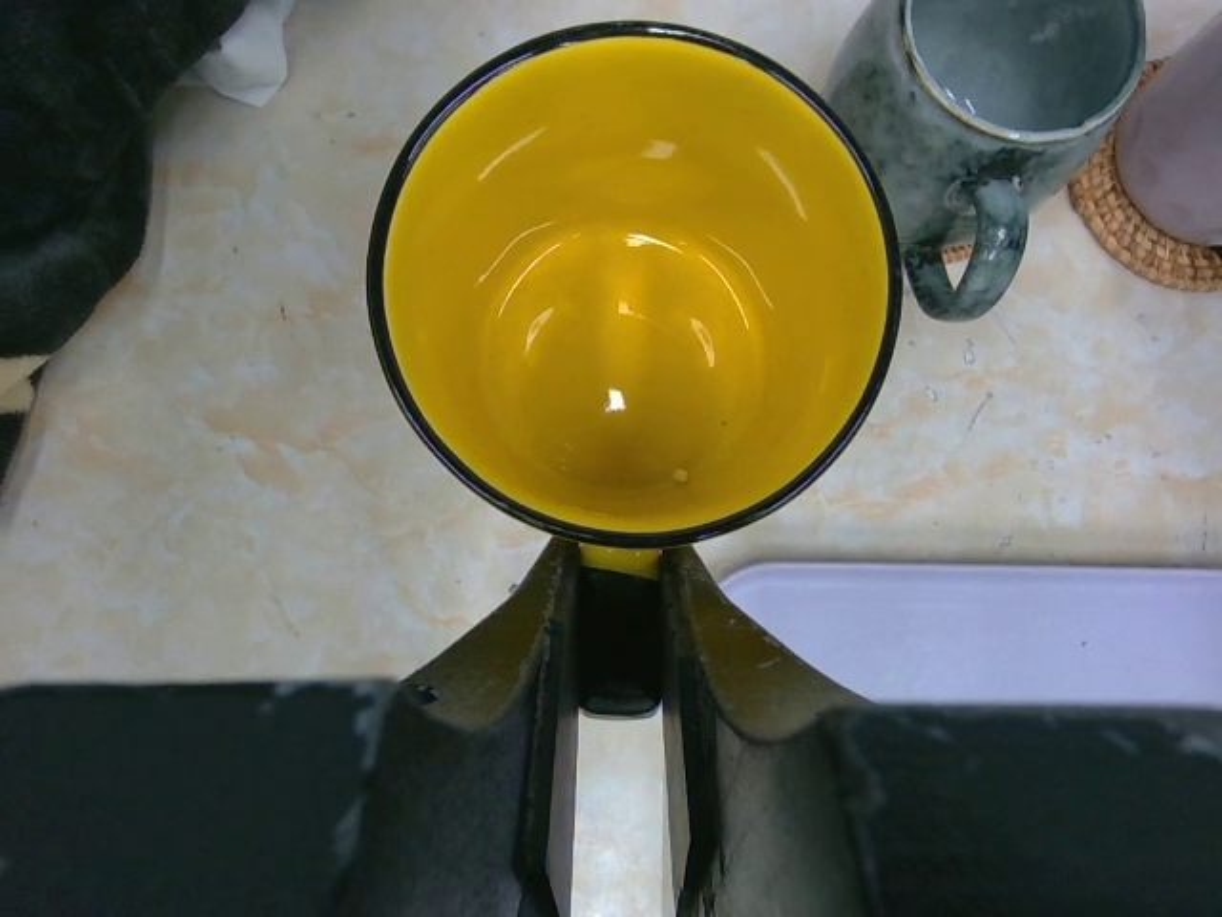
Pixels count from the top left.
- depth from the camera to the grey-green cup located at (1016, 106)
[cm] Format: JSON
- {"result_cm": 24.6}
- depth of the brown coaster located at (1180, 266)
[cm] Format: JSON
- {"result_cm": 31.7}
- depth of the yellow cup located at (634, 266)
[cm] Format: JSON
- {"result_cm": 17.2}
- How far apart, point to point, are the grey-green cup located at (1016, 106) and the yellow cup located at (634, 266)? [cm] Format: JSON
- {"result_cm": 16.6}
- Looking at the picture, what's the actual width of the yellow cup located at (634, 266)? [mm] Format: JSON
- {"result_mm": 89}
